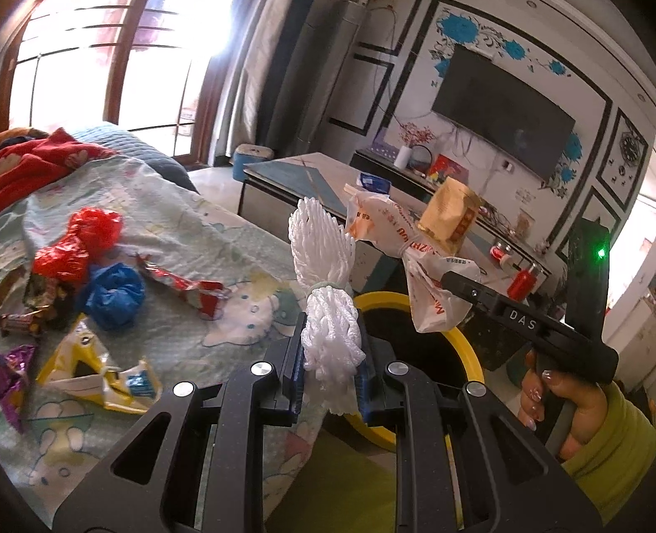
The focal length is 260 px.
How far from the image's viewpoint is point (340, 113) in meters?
2.182

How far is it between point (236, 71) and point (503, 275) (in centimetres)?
212.2

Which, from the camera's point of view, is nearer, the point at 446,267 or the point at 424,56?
the point at 446,267

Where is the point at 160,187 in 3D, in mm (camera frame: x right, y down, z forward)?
(-271, -127, 334)

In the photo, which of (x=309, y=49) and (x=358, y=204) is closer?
(x=358, y=204)

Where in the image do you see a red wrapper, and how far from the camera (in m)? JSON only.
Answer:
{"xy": [190, 287], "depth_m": 0.208}

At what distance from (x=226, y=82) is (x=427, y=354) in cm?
209.6

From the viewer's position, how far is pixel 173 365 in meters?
0.161

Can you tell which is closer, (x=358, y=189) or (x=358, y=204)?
(x=358, y=204)

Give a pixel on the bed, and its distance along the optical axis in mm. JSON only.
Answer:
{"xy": [169, 228], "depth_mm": 285}

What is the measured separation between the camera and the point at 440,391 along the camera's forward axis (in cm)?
6.9

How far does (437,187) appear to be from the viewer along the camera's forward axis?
6.343 ft

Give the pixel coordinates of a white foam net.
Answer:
[323, 262]

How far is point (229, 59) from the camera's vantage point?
134.6cm

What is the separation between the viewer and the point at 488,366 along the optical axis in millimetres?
893

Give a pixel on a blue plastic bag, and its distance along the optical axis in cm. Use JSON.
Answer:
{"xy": [113, 295], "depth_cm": 15.5}

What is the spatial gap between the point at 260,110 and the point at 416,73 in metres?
1.428

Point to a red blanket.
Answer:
[36, 162]

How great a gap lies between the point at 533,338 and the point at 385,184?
1.058m

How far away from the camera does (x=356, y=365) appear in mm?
86

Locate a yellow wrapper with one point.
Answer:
(99, 374)

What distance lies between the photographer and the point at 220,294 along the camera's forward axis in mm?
241

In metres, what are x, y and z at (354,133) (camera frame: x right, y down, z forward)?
(0.260, -1.287, 2.226)
